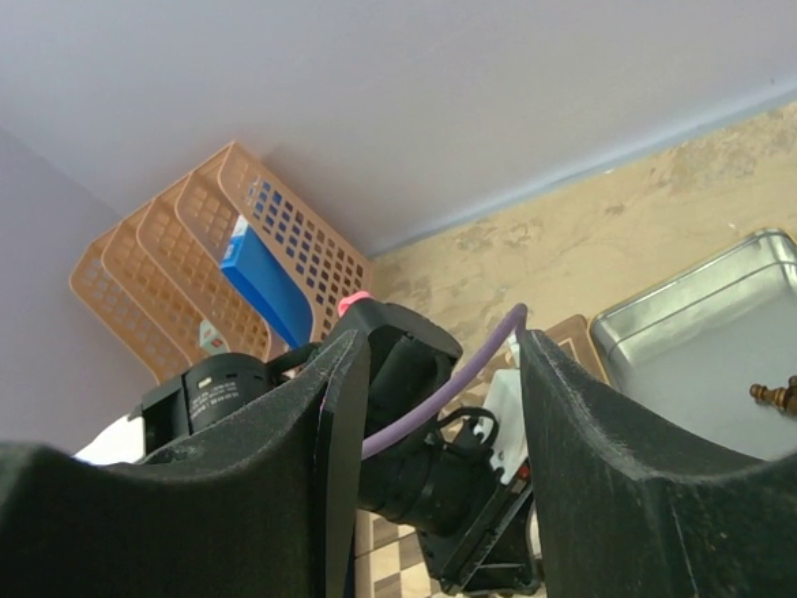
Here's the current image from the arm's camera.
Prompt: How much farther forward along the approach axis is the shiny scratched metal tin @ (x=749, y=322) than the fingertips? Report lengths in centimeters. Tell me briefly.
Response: 20.0 centimeters from the fingertips.

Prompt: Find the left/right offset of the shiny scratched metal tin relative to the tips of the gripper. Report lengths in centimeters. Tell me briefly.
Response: About 25.4 centimeters to the right.

